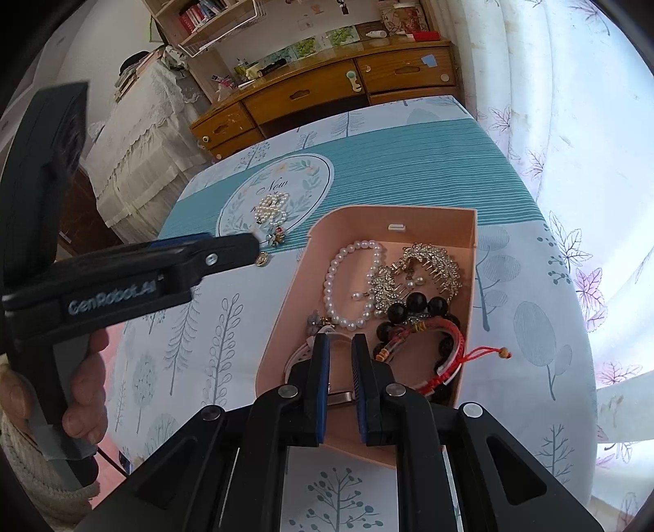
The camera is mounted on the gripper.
Tell me the distance between the camera and the point at (485, 240).
[a] 20 centimetres
[b] 4 centimetres
[c] 43 centimetres
[d] 9 centimetres

a

From the camera, how far is the point at (307, 435)?
[a] 6 centimetres
[b] 4 centimetres

a

does the point at (414, 279) sit further than 40 centimetres away from the lens
[a] No
[b] Yes

a

Between the point at (135, 178) and the point at (328, 80), which is nearer the lens?
[a] the point at (328, 80)
[b] the point at (135, 178)

a

Could you estimate how far the point at (309, 459) is from the camera?
[a] 4 centimetres
[b] 6 centimetres
[c] 10 centimetres
[d] 16 centimetres

d

What's the camera depth reading for the point at (189, 145)?
[a] 103 centimetres
[b] 213 centimetres
[c] 148 centimetres

a

